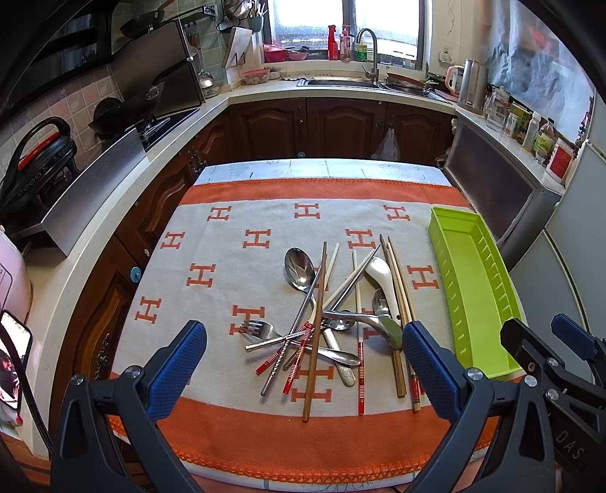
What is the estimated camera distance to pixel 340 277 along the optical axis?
1.128 ft

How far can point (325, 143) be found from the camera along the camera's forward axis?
41.08 inches

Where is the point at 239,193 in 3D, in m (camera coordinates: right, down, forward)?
(-0.137, -0.140, 0.492)

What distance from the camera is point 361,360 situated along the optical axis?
0.261 m

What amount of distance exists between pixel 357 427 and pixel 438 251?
0.298 m

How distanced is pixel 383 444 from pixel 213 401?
0.695ft

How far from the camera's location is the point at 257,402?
0.772ft

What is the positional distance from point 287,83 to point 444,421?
1.402 meters

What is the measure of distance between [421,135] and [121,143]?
1.227m

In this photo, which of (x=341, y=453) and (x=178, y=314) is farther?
(x=178, y=314)

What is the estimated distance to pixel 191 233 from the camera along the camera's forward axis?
42.1 centimetres

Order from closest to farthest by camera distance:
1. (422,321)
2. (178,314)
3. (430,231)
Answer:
1. (422,321)
2. (178,314)
3. (430,231)

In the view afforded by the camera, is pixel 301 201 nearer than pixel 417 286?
No

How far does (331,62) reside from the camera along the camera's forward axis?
1101 millimetres

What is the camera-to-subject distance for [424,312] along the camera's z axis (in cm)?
29.7

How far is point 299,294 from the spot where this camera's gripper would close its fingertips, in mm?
199

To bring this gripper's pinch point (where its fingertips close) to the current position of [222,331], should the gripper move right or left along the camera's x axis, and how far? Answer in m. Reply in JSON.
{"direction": "left", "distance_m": 0.108}

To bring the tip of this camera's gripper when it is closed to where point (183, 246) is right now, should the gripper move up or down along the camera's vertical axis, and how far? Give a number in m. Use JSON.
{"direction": "up", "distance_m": 0.055}

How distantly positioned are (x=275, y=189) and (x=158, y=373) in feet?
1.539

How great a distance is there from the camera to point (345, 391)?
9.44 inches

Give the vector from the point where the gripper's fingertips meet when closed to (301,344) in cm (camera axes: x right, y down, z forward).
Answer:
(0.0, 6.8, 13.1)

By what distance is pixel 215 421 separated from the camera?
0.711 ft

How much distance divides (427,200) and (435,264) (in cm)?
18.8

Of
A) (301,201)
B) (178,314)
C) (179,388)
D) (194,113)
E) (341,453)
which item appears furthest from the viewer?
(194,113)

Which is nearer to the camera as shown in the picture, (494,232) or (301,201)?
(301,201)

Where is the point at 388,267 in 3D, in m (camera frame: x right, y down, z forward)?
(0.130, 0.015, 0.332)

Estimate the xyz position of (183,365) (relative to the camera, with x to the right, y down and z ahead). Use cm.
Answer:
(-5.1, 4.7, 8.4)
